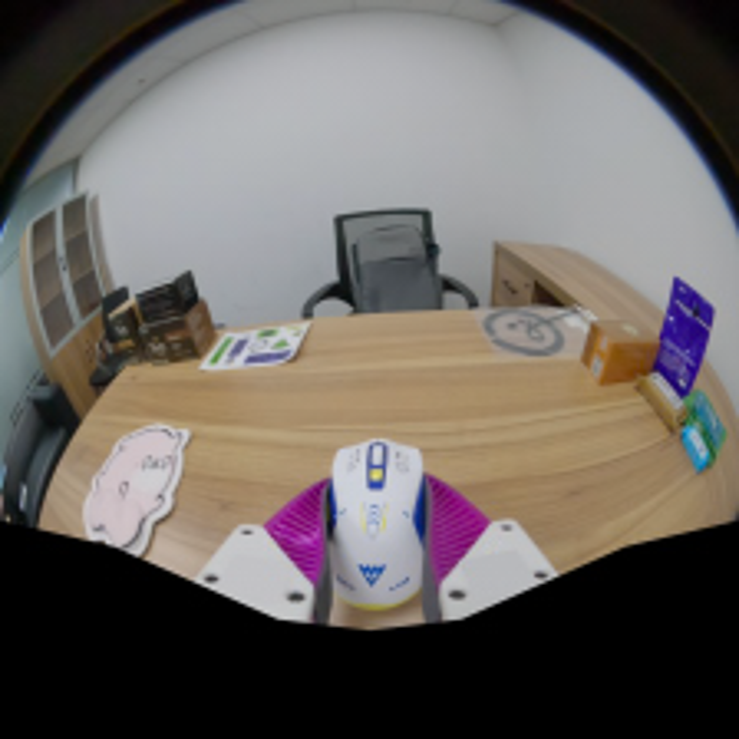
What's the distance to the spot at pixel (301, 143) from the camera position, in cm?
The spot at pixel (301, 143) lies at roughly 115.4 cm from the camera.

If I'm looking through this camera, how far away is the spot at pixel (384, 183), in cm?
Along the camera's viewing axis, the spot at pixel (384, 183) is 128.7 cm out.

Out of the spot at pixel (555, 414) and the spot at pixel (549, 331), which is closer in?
Of the spot at pixel (555, 414) and the spot at pixel (549, 331), the one in front from the camera's view is the spot at pixel (555, 414).

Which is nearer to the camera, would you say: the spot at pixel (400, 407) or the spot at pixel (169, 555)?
Between the spot at pixel (400, 407) and the spot at pixel (169, 555), the one closer to the camera is the spot at pixel (169, 555).

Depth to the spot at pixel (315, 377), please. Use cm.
The spot at pixel (315, 377) lies at roughly 42.0 cm from the camera.

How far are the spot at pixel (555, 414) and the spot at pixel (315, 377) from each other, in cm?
Measured point to point, the spot at pixel (555, 414) and the spot at pixel (315, 377) are 33.7 cm apart.

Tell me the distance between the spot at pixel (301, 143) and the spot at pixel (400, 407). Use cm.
Going straight from the spot at pixel (301, 143) to the spot at pixel (400, 407) covers 154.1 cm.

